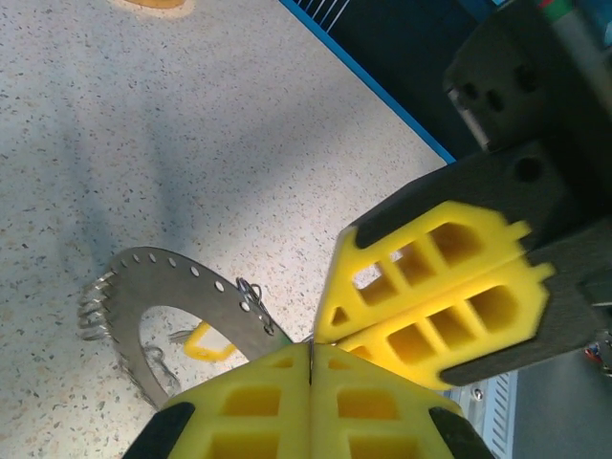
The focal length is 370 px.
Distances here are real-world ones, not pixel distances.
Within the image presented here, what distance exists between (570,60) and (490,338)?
6.7 centimetres

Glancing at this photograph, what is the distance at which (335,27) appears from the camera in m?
0.675

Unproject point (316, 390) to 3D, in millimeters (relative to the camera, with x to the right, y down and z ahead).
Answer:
(2, 30, 69)

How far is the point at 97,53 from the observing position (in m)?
0.337

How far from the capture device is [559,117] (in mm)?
81

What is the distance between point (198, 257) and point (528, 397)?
15.38 inches

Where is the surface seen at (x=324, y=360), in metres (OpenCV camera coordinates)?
(0.004, 0.028, 0.081)

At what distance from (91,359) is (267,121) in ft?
0.977

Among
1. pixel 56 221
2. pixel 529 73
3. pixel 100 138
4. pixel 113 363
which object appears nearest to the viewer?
pixel 529 73

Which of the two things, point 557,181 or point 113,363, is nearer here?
point 557,181

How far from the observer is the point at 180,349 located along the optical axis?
23.9 centimetres

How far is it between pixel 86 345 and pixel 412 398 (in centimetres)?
21.0

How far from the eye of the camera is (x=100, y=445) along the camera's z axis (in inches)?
7.57

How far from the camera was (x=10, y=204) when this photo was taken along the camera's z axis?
0.754ft

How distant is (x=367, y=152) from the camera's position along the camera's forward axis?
51.0 centimetres

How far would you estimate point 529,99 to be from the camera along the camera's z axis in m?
0.084

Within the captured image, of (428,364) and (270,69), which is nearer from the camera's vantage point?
(428,364)

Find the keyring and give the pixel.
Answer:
(181, 275)
